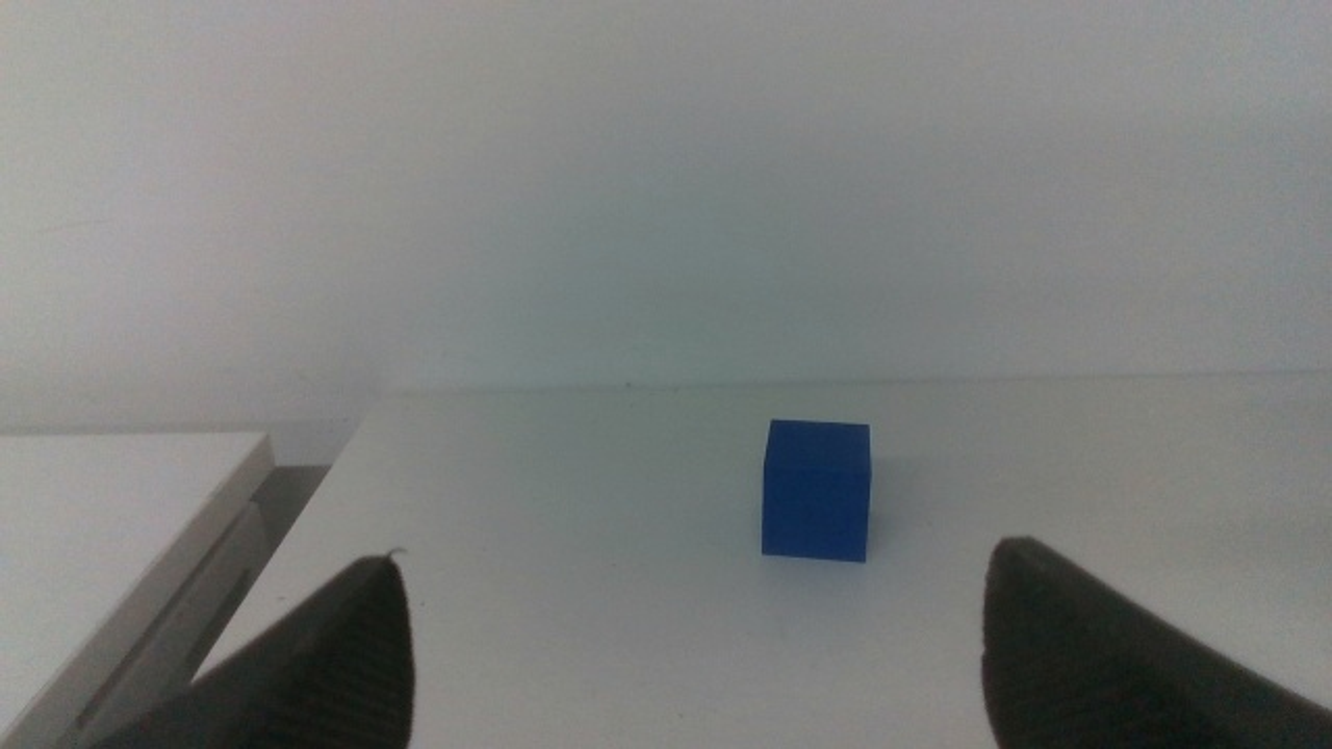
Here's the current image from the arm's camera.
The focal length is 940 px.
Question: Tell me the width of the blue cube in the real world. Reply in plain English.
Answer: To grasp the blue cube, the gripper must open about 4.9 cm.

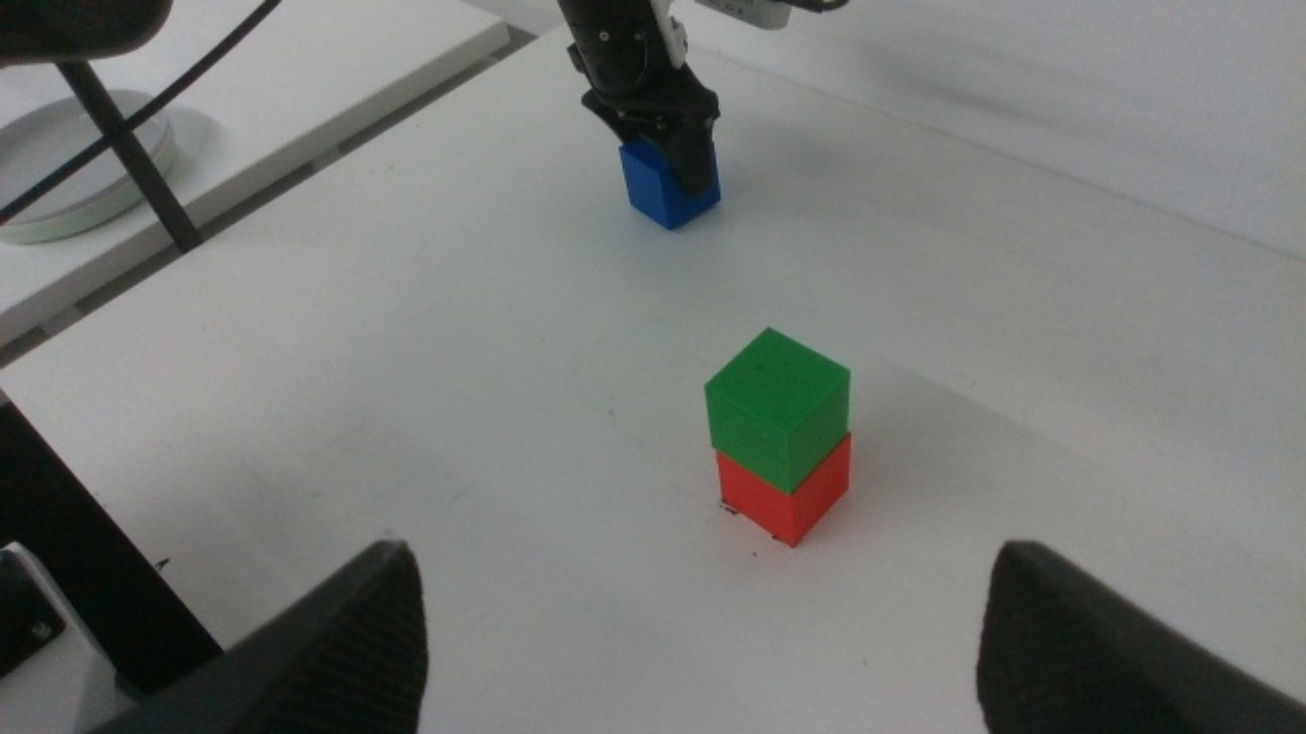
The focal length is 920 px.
Question: Tell me the width of the green cube in the real world. Reply in plain English.
Answer: To grasp the green cube, the gripper must open about 6.8 cm.

